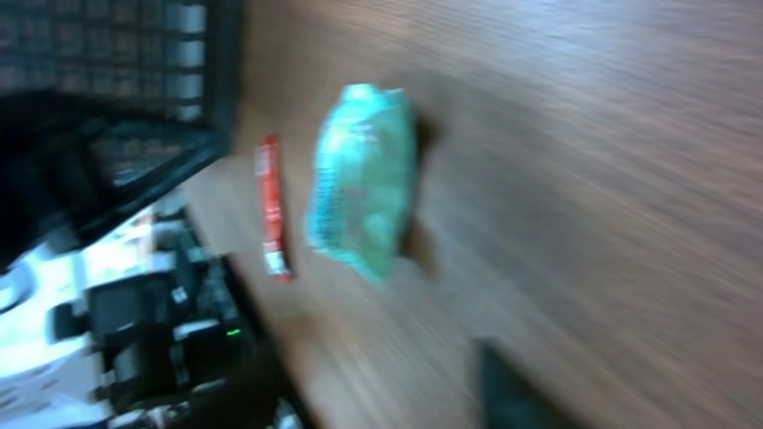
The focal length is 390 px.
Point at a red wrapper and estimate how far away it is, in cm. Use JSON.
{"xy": [268, 178], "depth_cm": 40.0}
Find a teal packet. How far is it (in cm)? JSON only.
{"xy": [355, 219], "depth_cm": 23.7}
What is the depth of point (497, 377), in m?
0.08
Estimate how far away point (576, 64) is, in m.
0.16
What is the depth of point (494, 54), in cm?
19.0
